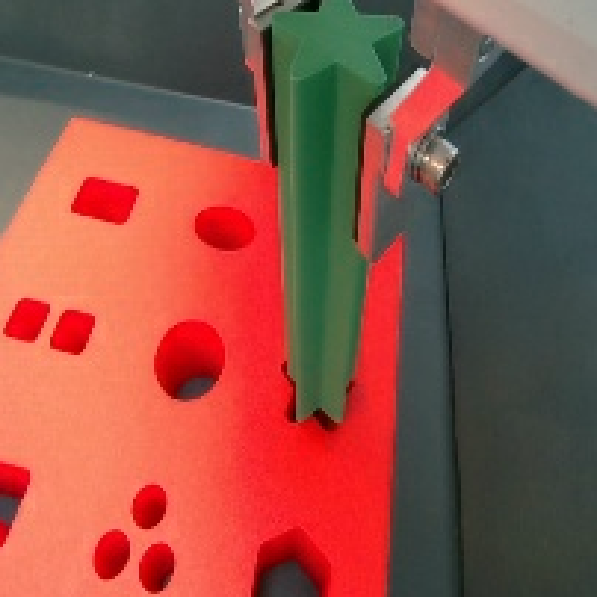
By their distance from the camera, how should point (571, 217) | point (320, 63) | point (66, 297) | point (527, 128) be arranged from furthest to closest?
point (527, 128), point (571, 217), point (66, 297), point (320, 63)

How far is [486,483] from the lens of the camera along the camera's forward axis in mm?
255

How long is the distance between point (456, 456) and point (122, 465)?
0.189m

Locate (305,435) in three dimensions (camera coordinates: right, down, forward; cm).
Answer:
(0.4, 5.0, 22.7)

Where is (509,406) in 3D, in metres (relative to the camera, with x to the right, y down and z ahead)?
(0.121, 0.046, 0.261)

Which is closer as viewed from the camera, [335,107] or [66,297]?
[335,107]

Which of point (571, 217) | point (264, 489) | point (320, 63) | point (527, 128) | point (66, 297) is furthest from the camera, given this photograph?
point (527, 128)

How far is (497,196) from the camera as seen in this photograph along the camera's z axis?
0.324 m

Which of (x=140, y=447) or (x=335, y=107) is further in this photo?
(x=140, y=447)

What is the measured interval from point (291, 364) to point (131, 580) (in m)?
0.094

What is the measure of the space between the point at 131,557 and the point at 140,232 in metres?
0.136

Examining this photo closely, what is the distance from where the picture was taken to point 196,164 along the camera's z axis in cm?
30.0

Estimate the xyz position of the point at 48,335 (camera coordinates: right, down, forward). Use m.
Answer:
(-0.128, 0.014, 0.240)

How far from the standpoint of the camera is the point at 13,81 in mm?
392

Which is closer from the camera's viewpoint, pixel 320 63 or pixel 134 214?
pixel 320 63

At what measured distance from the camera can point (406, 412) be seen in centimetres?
29.0

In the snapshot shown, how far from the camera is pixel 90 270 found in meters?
0.258

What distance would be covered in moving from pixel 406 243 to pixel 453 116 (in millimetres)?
104

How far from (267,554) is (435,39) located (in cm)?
18.5

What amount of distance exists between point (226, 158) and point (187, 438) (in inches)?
5.72

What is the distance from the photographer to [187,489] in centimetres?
21.3

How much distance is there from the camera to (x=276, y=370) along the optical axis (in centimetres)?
24.1

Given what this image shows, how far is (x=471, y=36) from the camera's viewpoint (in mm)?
91
